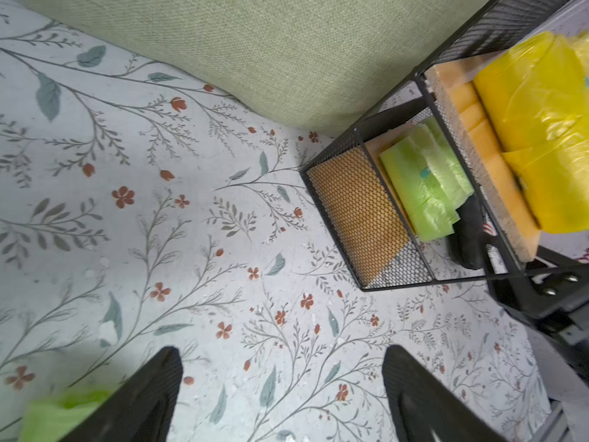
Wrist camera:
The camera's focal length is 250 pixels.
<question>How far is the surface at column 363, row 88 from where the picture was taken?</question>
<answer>Close to 242 mm.</answer>
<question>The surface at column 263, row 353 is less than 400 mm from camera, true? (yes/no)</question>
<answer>yes</answer>
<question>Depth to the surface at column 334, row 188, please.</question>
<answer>Close to 276 mm.</answer>
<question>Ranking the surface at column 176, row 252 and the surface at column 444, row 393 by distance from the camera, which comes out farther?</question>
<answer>My answer is the surface at column 176, row 252.</answer>
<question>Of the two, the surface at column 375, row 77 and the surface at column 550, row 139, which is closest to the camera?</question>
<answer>Should be the surface at column 550, row 139.</answer>
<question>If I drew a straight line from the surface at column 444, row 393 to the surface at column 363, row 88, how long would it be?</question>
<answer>Just about 240 mm.</answer>
